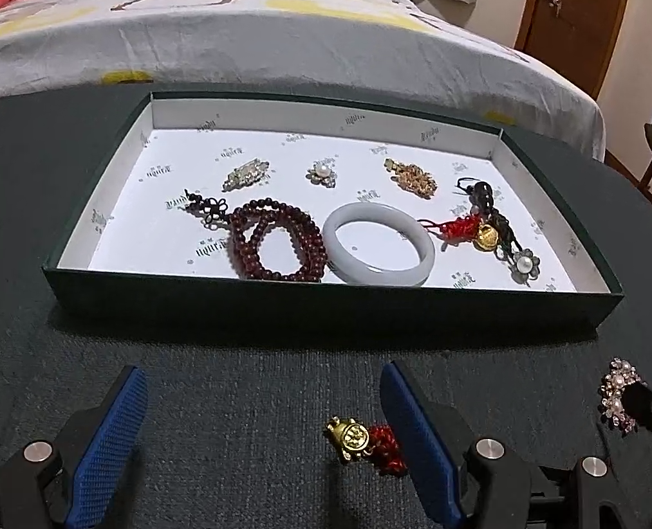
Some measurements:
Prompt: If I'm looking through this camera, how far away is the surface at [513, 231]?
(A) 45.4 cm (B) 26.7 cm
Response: B

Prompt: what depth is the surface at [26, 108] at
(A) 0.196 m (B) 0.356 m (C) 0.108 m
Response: B

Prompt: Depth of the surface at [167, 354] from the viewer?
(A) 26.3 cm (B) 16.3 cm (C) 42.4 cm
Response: B

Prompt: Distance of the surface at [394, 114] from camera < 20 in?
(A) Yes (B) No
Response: A

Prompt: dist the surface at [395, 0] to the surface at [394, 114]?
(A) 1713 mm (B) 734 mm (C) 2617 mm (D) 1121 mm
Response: D

